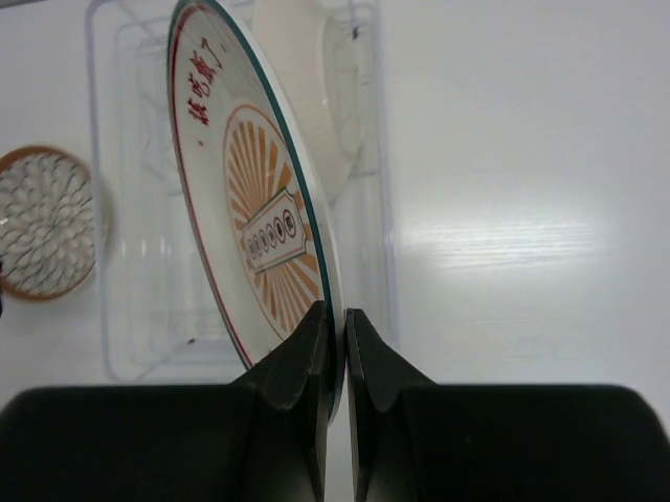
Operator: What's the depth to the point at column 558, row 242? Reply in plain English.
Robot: It's roughly 44.5 cm from the lens.
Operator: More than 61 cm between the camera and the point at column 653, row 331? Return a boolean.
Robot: False
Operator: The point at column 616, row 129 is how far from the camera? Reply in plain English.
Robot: 43.7 cm.
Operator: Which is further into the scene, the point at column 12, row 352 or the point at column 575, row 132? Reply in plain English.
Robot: The point at column 12, row 352.
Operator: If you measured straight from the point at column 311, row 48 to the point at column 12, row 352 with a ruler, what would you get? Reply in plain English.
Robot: Looks like 58.9 cm.
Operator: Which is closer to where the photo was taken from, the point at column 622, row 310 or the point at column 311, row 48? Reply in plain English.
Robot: the point at column 311, row 48
